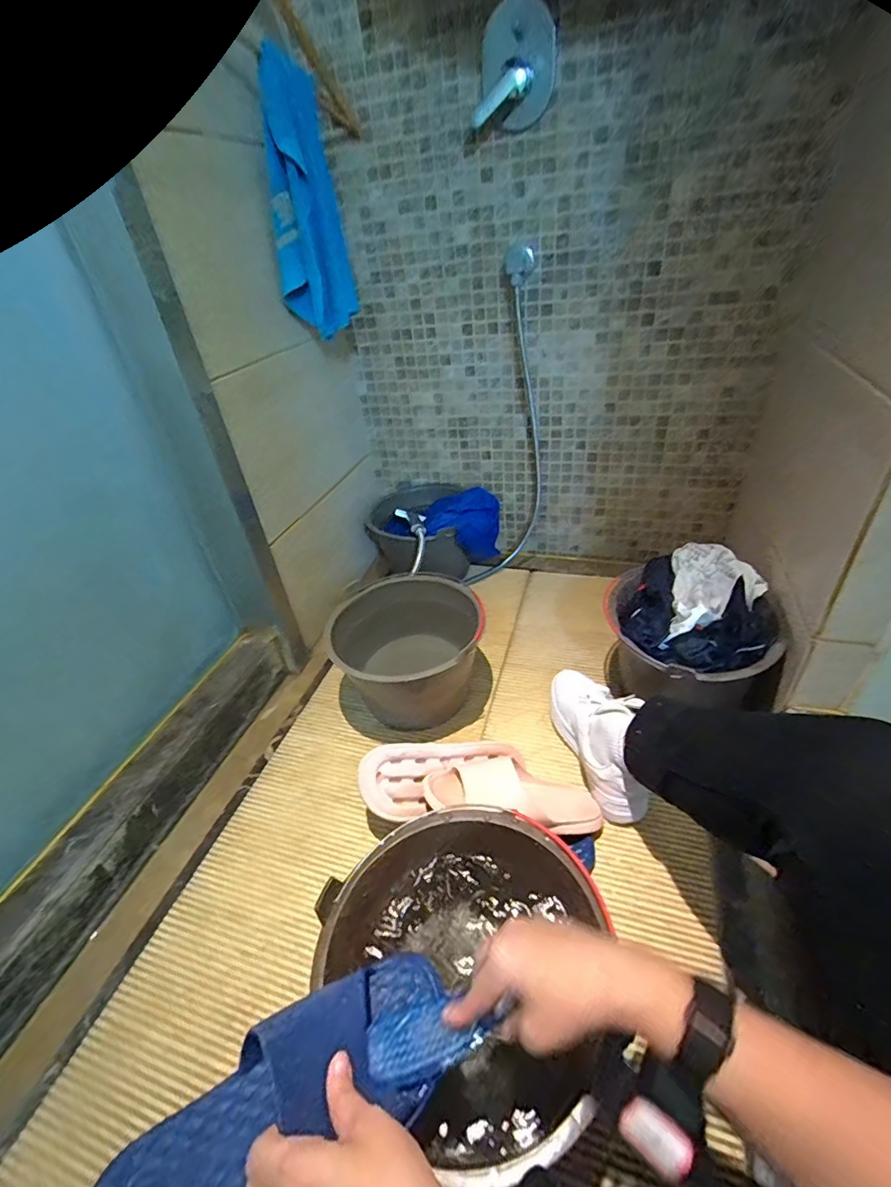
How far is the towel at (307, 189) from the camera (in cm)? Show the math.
Edge pixels: (269, 38), (328, 339)
Actual size ≈ 51.8 cm
Apparent size = sqrt((328 - 269)^2 + (339 - 38)^2) = 307 px
Focal length ≈ 490 px
Distance = focal length * actual size / apparent size = 490 * 51.8 / 307 = 82.7 cm
